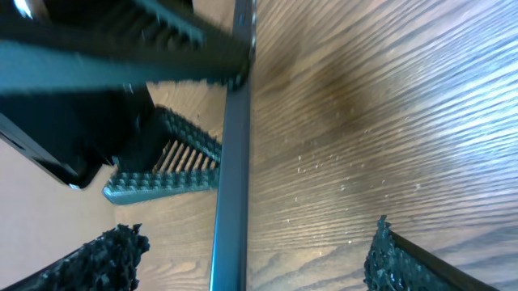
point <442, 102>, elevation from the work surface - 0in
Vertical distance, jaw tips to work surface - 5in
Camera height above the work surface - 7in
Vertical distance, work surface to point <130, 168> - 6in
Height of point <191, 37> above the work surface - 6in
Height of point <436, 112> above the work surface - 0in
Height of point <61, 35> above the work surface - 7in
